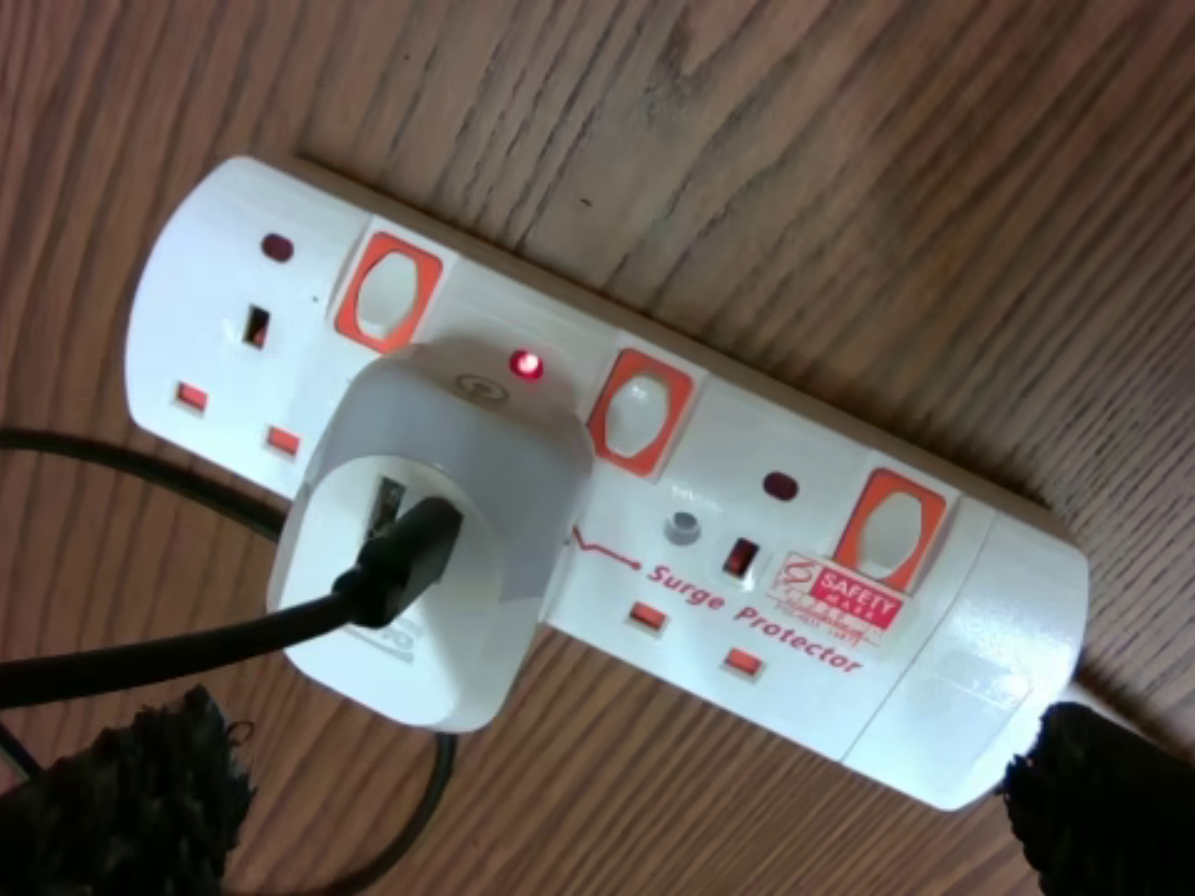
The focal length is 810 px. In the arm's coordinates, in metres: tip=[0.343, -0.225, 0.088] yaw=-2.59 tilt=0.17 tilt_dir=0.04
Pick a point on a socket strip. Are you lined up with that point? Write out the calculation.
Socket strip: pixel (805, 571)
Spot straight below the gripper: (698, 511)
Error right in the image ≈ 0.020 m
Error up in the image ≈ -0.011 m
Image right, in the arm's axes = (cos(yaw), sin(yaw)) = (cos(-2.59), sin(-2.59)) = (-0.852, -0.524)
Image up, in the arm's axes = (-sin(yaw), cos(yaw)) = (0.524, -0.852)
Move = error right * image right + error up * image up = 0.020 * (-0.852, -0.524) + (-0.011) * (0.524, -0.852) = (-0.023, -0.001) m
Goal = tip + move = (0.343, -0.225) + (-0.023, -0.001) = (0.320, -0.226) m
Length of the move = sqrt((-0.023)^2 + (-0.001)^2) = 0.023 m
Lined up (within 0.02 m)? 0.023 >= 0.02, so no
